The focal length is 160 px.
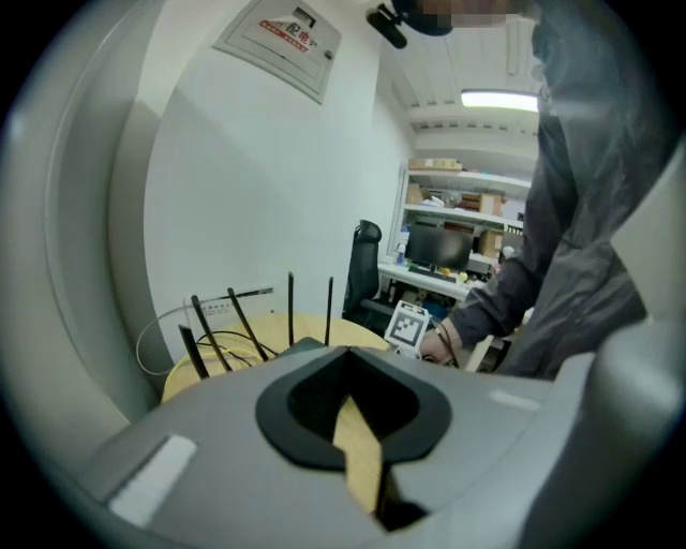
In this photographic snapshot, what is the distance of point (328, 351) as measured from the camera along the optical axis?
10.0 cm

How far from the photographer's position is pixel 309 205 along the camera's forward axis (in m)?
0.61

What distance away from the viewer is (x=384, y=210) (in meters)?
1.57

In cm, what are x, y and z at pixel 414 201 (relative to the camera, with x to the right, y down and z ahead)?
(79.5, -81.4, 167.9)

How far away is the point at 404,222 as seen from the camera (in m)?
1.82

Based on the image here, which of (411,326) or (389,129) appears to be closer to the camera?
(411,326)

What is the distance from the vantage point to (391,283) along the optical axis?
65.82 inches

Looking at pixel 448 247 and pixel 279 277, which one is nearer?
pixel 279 277

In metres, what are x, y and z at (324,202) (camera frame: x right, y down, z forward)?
(-0.087, -0.303, 0.662)

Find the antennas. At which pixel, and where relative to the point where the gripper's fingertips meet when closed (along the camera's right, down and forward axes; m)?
(243,321), offset (-0.186, 0.034, 0.144)

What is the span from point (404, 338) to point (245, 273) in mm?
502

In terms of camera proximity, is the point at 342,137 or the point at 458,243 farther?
the point at 458,243

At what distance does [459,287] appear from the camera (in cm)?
120.1

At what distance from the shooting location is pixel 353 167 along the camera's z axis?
73.3 centimetres

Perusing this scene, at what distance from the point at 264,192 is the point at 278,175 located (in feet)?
0.26

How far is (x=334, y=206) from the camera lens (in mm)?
718

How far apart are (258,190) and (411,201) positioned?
1.72 metres

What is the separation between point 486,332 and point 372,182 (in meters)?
1.38
